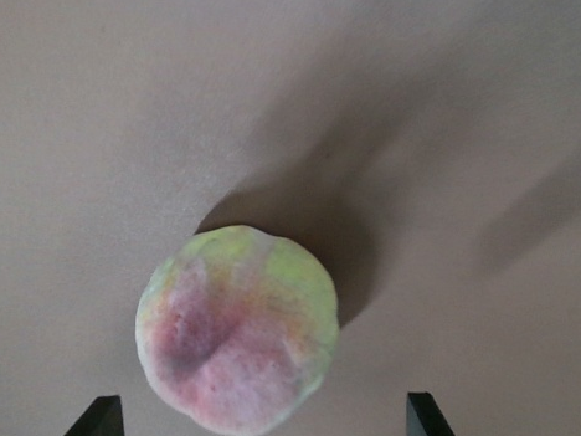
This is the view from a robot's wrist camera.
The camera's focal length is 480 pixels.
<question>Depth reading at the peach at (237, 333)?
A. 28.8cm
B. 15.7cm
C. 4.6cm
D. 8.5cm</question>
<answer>B.</answer>
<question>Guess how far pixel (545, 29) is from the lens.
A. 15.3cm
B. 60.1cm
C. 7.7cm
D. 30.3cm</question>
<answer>A.</answer>
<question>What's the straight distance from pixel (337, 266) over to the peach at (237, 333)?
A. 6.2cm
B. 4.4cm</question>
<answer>A.</answer>
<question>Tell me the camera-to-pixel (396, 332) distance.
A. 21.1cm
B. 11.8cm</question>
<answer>A.</answer>
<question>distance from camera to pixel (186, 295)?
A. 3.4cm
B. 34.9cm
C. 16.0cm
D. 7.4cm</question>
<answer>C.</answer>
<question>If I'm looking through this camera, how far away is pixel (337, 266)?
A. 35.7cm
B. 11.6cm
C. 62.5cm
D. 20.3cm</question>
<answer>D.</answer>
